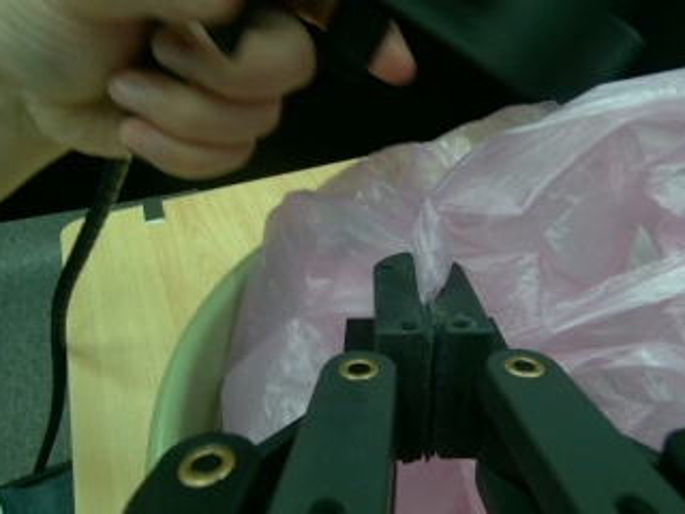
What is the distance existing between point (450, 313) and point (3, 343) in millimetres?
1589

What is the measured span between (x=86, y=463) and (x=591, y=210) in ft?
1.140

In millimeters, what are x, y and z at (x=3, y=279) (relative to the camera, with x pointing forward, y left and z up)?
(1528, 1059, -70)

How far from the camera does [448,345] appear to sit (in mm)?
78

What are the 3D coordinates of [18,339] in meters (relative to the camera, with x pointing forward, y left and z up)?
(1.346, 0.893, -0.228)

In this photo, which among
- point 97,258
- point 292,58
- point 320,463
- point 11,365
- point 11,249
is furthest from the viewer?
point 11,249

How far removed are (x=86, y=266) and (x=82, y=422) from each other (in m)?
0.182

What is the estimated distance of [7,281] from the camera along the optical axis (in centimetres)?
151.7

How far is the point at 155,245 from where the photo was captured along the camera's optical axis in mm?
506

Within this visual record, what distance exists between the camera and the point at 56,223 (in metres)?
1.741

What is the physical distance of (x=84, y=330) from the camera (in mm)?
415

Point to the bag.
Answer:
(606, 202)

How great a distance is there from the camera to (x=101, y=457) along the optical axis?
0.329 metres

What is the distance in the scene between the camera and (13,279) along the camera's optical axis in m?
1.528

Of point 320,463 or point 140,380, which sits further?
point 140,380

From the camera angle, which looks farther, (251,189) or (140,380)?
(251,189)

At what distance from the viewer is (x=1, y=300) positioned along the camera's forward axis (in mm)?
1456
